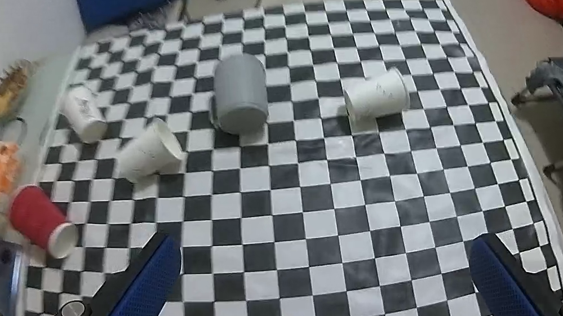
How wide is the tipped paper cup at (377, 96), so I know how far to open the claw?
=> approximately 6.0 centimeters
